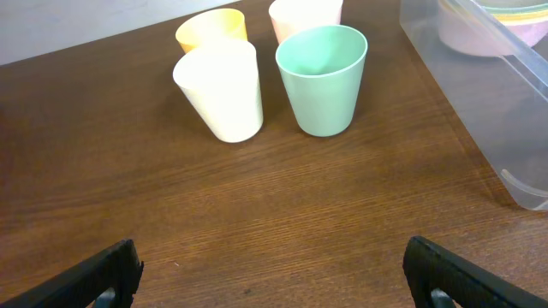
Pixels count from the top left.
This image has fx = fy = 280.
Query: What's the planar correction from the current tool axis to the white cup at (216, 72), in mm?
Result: left: 59 mm and up: 24 mm
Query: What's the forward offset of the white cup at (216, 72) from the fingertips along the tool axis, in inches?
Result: approx. 8.6 in
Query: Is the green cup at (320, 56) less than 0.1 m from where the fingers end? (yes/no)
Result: no
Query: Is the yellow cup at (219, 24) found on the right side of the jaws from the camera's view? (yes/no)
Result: no
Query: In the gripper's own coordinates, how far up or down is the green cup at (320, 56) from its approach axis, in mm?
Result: up: 39 mm
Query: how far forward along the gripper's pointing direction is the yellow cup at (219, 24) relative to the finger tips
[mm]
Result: approx. 291 mm
